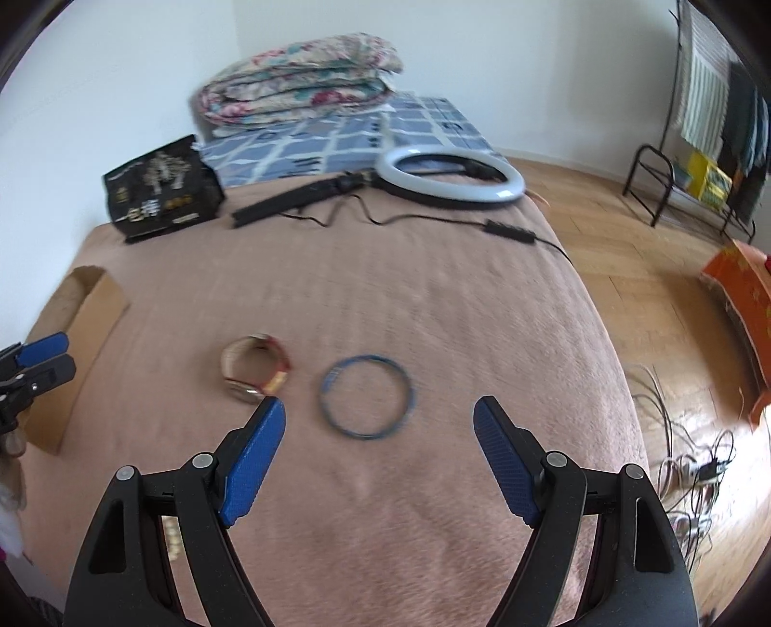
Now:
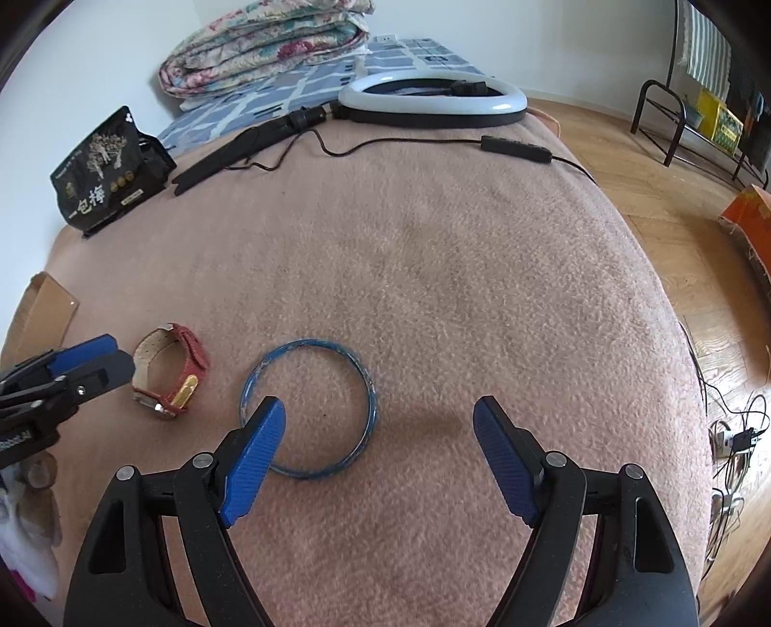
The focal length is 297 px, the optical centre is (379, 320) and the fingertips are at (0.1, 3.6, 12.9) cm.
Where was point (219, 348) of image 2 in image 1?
[299, 355]
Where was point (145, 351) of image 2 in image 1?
[233, 351]
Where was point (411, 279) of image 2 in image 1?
[434, 323]
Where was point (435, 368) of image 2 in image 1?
[450, 377]
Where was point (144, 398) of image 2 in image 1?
[240, 385]
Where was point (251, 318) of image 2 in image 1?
[324, 337]
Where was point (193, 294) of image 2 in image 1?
[270, 315]
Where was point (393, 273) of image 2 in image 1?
[422, 318]
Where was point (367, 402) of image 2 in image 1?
[409, 394]
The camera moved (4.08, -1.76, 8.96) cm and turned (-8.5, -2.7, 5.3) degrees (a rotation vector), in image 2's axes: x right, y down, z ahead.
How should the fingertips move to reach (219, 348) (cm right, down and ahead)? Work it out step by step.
Match in image 1: (299, 355)
Lens distortion: too large to triangulate
Depth by eye ≈ 15.8 cm
Right of the camera ≈ -9.6 cm
Down from the camera ≈ 1.6 cm
From the fingertips = (right, down, depth) − fingertips = (-9.6, 1.6, 15.8) − (0.1, 3.6, 12.9) = (-9.7, -2.0, 2.9) cm
Between the fingers? no
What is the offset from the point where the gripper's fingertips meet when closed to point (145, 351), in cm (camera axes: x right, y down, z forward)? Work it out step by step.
Match in image 1: (233, 351)
Lens distortion: too large to triangulate
Depth by eye ≈ 15.0 cm
Right of the camera ≈ -15.4 cm
Down from the camera ≈ 2.0 cm
From the fingertips = (right, down, depth) − fingertips = (-15.4, 2.0, 15.0) − (0.1, 3.6, 12.9) = (-15.5, -1.6, 2.1) cm
Between the fingers? no
